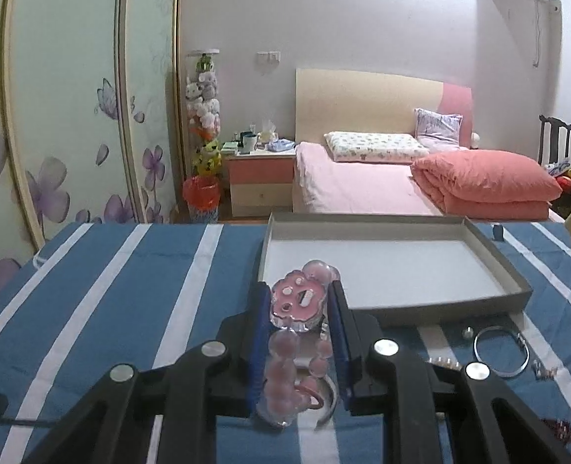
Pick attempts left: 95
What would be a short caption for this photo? Gripper at work in a bedroom
Give me the direct distance from the grey tray at (449, 309) to the bed at (376, 186). Measure in m. The straight-line distance between the grey tray at (449, 309) and the bed at (376, 186) is 1.28 metres.
Work out how far the spot at pixel (523, 76) is from the camera's viewpoint. Measure in m. From the look of it, the spot at pixel (523, 76) is 1.92 metres from the camera.
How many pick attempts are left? 95 attempts
Identify whichever of the grey tray at (449, 309) and the bed at (376, 186) lies farther from the camera. For the grey tray at (449, 309) versus the bed at (376, 186), the deeper object is the bed.
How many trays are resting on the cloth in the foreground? There is one tray.
Between the spot at pixel (182, 84) and the spot at pixel (122, 65), which is at greater depth? Between the spot at pixel (182, 84) and the spot at pixel (122, 65), the greater distance from the camera belongs to the spot at pixel (182, 84).
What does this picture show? A black gripper reaches over a blue and white striped cloth with a pale tray and jewellery-like items on it, in a bedroom with a pink-covered bed behind.
